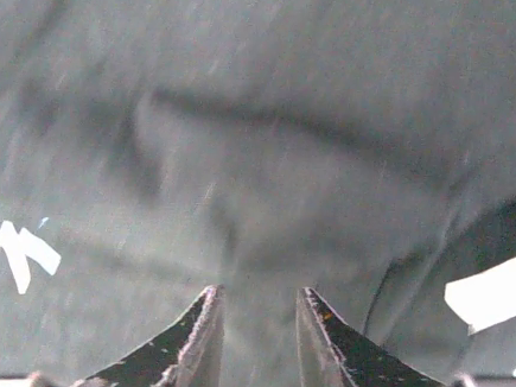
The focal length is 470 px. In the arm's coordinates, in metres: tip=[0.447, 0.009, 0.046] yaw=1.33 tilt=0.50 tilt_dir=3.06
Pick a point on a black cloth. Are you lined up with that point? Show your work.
Black cloth: at (367, 125)
Going straight down, the gripper lands at: (268, 250)
Offset right in the image ≈ 0.034 m
Offset up in the image ≈ 0.050 m
Image right, in the arm's axes = (cos(yaw), sin(yaw)) = (cos(1.33), sin(1.33)) = (0.238, 0.971)
Image up, in the arm's axes = (-sin(yaw), cos(yaw)) = (-0.971, 0.238)
Move = offset right × image right + offset up × image up = 0.034 × (0.238, 0.971) + 0.050 × (-0.971, 0.238) = (-0.040, 0.045) m
New position = tip + move = (0.447, 0.009) + (-0.040, 0.045) = (0.407, 0.054) m
Length of the move = √((-0.040)² + 0.045²) = 0.060 m
Lined up (within 0.02 m)? 0.060 ≥ 0.02, so no
